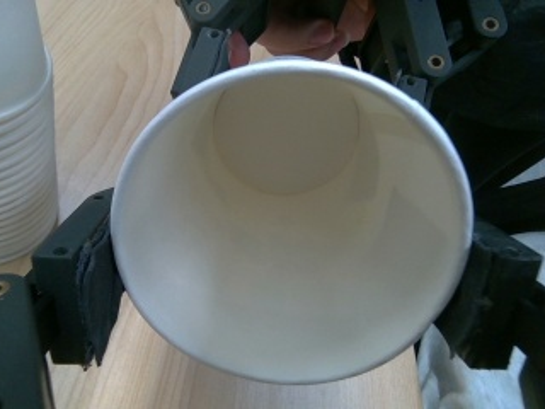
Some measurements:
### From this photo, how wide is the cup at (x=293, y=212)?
Roughly 2.8 inches.

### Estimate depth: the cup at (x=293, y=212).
Roughly 5.4 inches.

